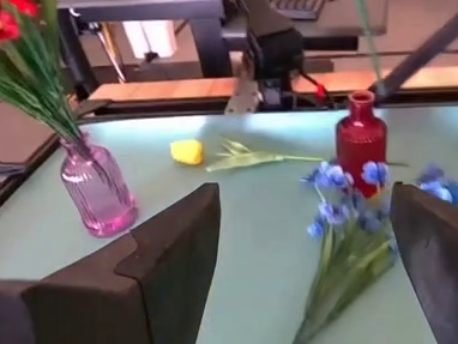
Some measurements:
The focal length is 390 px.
If someone at the camera is told to take the leftmost of the two, which do they pick, the red vase @ (361, 128) or the purple vase @ (92, 177)?
1. the red vase
2. the purple vase
2
To approach the red vase @ (361, 128), should a gripper at the image's centre head right or left in the picture?
1. left
2. right
2
From the camera's view, is it false that the purple vase @ (92, 177) is to the left of the gripper?
1. no
2. yes
1
